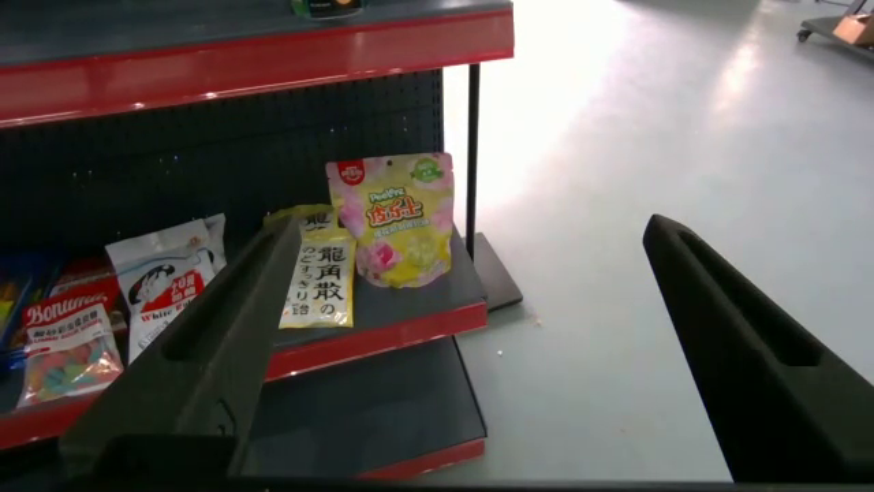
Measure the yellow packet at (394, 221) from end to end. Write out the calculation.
Actual size ≈ 15.3 cm
Edges: (344, 226), (451, 217)
Size in the image = √((451 - 344)² + (226 - 217)²) = 107 px
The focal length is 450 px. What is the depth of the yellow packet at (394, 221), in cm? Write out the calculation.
Distance from the camera = focal length · actual size / size in the image = 450 · 15.3 / 107 = 64.3 cm
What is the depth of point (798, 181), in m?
1.799
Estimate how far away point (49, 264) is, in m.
0.725
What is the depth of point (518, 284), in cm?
139.7
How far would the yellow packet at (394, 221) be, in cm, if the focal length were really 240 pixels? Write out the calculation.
Distance from the camera = focal length · actual size / size in the image = 240 · 15.3 / 107 = 34.3 cm
